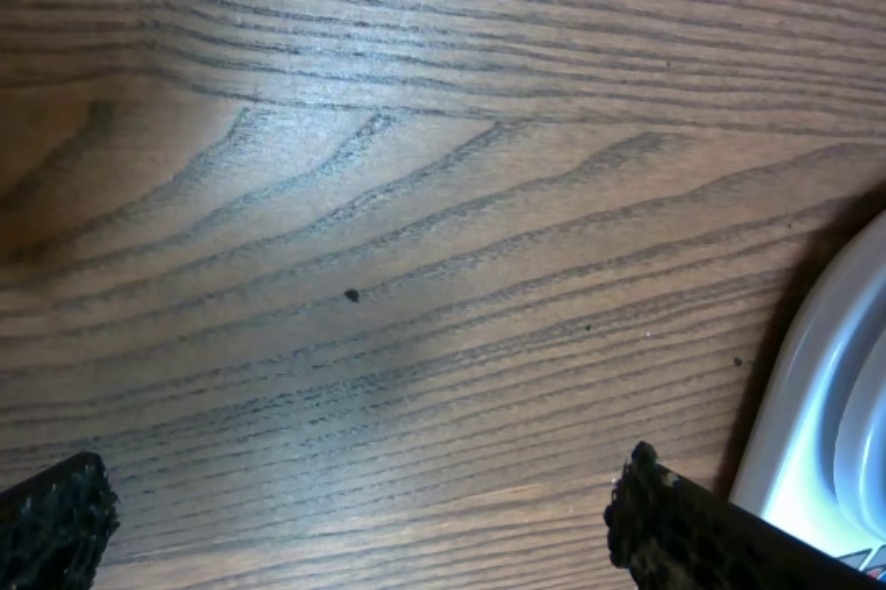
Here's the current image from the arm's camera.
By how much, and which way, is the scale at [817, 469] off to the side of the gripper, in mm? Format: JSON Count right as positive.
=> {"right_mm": 165}
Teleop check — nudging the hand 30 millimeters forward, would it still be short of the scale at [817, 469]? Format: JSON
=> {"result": true}
